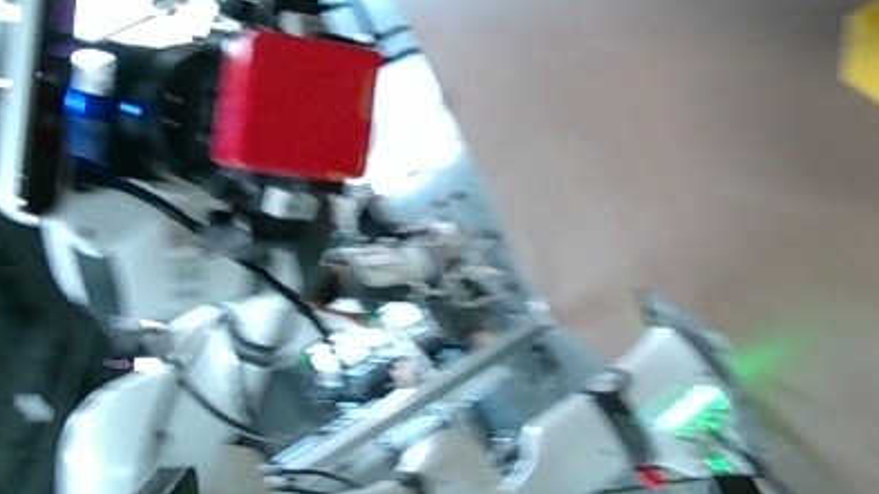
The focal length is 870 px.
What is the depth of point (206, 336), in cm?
62.1
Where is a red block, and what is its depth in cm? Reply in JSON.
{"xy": [294, 97], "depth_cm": 27.9}
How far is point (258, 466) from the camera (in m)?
0.70
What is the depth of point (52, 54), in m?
0.41
